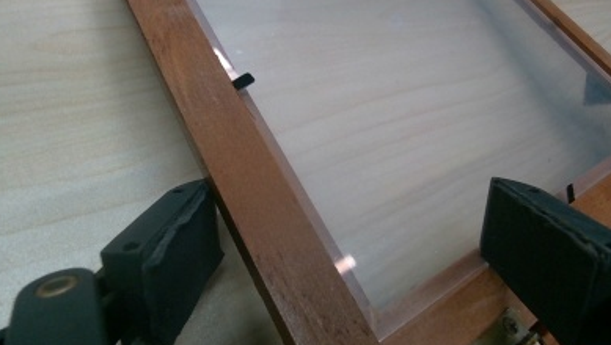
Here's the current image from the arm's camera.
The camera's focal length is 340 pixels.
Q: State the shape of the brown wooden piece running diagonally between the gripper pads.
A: It is a long, straight, flat bar.
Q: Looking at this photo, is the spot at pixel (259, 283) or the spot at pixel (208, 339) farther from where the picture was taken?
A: Of the spot at pixel (259, 283) and the spot at pixel (208, 339), the more remote from the camera is the spot at pixel (208, 339).
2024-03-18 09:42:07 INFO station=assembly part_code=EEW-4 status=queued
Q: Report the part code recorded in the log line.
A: EEW-4
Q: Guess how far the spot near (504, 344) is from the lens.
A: Seen from the camera, the spot near (504, 344) lies at a depth of 8.2 centimeters.
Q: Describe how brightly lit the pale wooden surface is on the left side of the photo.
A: It is fairly evenly lit, with soft, moderate light.
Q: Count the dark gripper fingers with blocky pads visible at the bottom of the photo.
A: There are two blocky gripper pads.
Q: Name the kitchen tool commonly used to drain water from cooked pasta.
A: A colander
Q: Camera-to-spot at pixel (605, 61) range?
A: The spot at pixel (605, 61) is at a depth of 20.9 centimeters.
